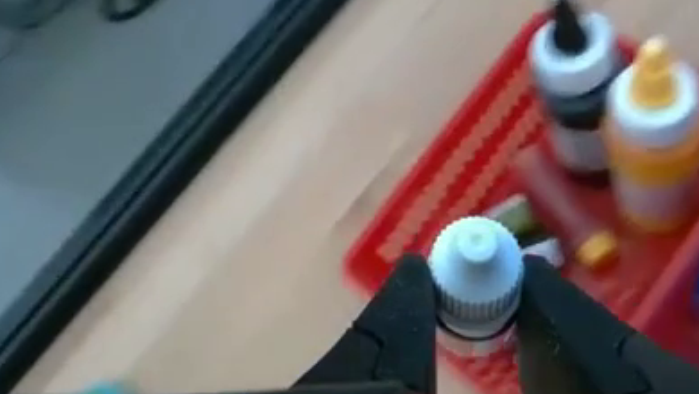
Am I right that the small white-capped bottle at pixel (475, 260) is closer to the camera than the red tray at pixel (454, 197), or not?
Answer:
Yep.
Am I right that point (92, 316) is closer to the camera than the black-capped white bottle at pixel (572, 81), or not?
Answer:
Nope.
Am I right that the yellow squeeze bottle at pixel (655, 133) is closer to the camera than point (373, 269), or not?
Answer:
Yep.
Am I right that point (619, 110) is closer to the camera than point (258, 20), or not?
Answer:
Yep.
Am I right that point (54, 197) is closer to the camera than point (341, 190), or not?
Answer:
Nope.
How far off is point (54, 197) from the red tray at pixel (454, 197)? Report lengths in m.
Answer:
Approximately 1.925 meters.
If you stretched a string from the black-capped white bottle at pixel (572, 81) straight to the yellow squeeze bottle at pixel (655, 133), how long would it be? Report lengths in m.
Answer:
Approximately 0.036 meters.
I want to know how far point (289, 342) is from the camera. Report lengths in m.
Answer:
Approximately 0.316 meters.
